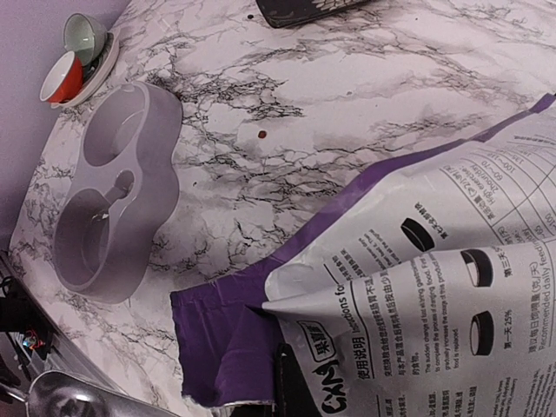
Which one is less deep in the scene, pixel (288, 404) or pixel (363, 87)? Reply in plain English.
Of pixel (288, 404) and pixel (363, 87), nearest the camera position is pixel (288, 404).
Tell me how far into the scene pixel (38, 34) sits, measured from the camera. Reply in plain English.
Relative to the camera, pixel (38, 34) sits at a depth of 0.443 m.
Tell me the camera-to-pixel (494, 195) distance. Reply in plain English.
In camera coordinates, pixel (494, 195) has a depth of 0.095 m.
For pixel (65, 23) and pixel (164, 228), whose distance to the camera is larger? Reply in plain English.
Of the pair pixel (65, 23) and pixel (164, 228), the one farther out is pixel (65, 23).
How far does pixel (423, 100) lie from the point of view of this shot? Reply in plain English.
The camera sees pixel (423, 100) at a depth of 0.273 m.
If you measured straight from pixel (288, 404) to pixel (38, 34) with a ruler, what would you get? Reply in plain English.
Between pixel (288, 404) and pixel (38, 34), the distance is 0.769 m.
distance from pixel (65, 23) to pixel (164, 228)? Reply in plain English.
The real-world distance between pixel (65, 23) and pixel (164, 228) is approximately 0.523 m.
